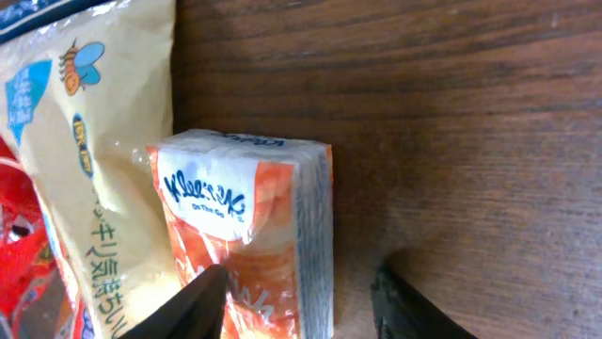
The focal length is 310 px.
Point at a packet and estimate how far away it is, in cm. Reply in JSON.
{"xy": [243, 186], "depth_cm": 7.3}
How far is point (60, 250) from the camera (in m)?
0.113
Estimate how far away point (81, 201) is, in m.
0.102
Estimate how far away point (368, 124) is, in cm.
8.2
